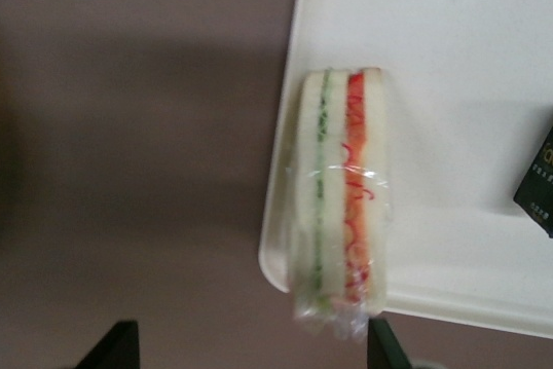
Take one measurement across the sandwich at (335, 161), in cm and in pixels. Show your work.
True size: about 14.5 cm
Edge pixels: (335, 70), (335, 326)
Size in the image = 326 - 70 = 256 px
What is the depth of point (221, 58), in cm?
26.1
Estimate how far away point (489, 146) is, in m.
0.27
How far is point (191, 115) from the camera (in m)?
0.28
